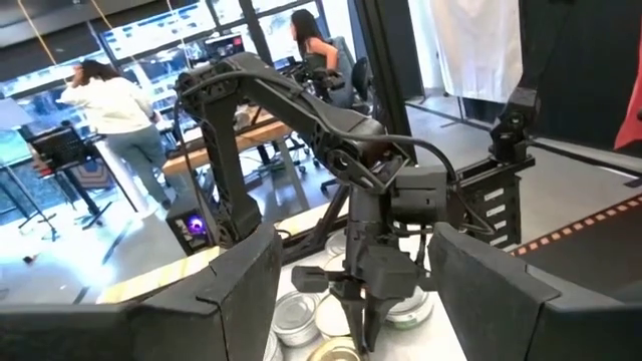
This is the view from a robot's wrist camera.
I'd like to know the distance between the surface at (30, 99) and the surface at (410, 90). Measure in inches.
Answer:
About 179.3 inches.
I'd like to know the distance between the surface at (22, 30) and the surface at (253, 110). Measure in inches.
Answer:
About 132.7 inches.
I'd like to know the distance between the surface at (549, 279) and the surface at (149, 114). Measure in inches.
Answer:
About 127.6 inches.
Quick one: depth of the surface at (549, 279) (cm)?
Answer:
It's 6.6 centimetres away.
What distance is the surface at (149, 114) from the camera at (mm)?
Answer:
About 2829 millimetres.
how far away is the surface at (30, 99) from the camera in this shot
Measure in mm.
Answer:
3724 millimetres from the camera.
